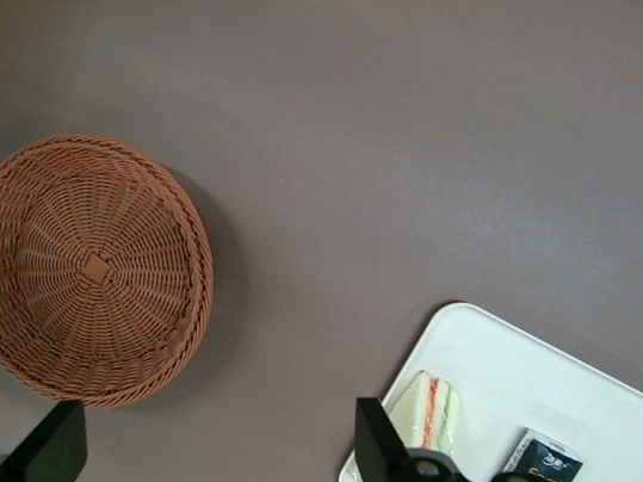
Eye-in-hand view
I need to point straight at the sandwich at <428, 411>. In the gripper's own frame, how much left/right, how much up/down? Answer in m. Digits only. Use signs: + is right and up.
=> (+0.169, -0.165)
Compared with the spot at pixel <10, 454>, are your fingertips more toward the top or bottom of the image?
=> Top.
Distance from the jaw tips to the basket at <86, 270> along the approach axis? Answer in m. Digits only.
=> 0.365
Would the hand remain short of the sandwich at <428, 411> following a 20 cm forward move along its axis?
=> Yes.
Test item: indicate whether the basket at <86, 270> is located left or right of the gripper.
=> left
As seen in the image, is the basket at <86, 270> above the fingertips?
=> Yes.
